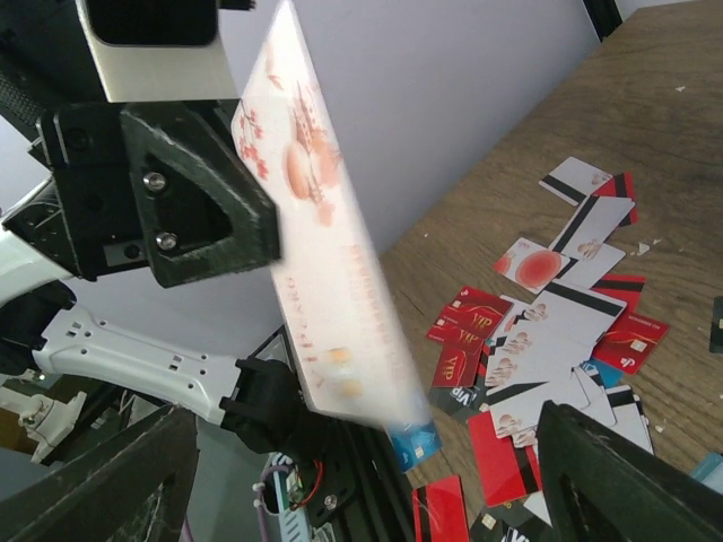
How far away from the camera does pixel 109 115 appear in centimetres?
15.0

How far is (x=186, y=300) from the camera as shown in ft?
2.464

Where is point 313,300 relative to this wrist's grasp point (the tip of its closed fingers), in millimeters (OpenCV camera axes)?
(-12, -27, 8)

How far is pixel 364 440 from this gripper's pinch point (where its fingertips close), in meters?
0.452

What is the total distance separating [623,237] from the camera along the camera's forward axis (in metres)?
0.454

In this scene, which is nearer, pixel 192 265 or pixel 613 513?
pixel 613 513

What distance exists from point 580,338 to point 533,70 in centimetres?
55.1

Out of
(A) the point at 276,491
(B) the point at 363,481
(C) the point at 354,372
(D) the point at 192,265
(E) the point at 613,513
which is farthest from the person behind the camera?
(A) the point at 276,491

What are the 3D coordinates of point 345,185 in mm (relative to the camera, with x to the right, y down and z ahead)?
(-3, -16, 83)

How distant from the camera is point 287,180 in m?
0.101

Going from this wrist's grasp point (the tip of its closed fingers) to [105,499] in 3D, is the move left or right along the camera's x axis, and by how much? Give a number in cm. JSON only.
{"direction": "left", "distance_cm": 3.8}

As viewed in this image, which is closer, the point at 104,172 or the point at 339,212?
the point at 339,212

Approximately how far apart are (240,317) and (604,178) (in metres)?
0.608

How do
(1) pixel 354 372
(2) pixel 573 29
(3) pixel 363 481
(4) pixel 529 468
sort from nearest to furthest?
1. (1) pixel 354 372
2. (4) pixel 529 468
3. (3) pixel 363 481
4. (2) pixel 573 29

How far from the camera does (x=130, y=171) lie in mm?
158

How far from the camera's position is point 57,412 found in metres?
1.221

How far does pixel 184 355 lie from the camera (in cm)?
46.8

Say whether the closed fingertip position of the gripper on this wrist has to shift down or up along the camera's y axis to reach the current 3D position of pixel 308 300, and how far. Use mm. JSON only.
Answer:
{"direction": "up", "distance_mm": 27}

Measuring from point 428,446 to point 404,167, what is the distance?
47.8 centimetres

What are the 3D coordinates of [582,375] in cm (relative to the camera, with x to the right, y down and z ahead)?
(19.9, 9.3, 39.0)

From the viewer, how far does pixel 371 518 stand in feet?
1.453

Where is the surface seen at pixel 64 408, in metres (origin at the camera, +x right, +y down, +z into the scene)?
(-0.841, 0.392, 1.245)

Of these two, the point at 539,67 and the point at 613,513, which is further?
the point at 539,67

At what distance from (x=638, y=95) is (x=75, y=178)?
658 millimetres

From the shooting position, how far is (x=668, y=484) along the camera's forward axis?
6.0 cm

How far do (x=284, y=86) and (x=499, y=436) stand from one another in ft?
1.285

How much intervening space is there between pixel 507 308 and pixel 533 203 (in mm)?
167
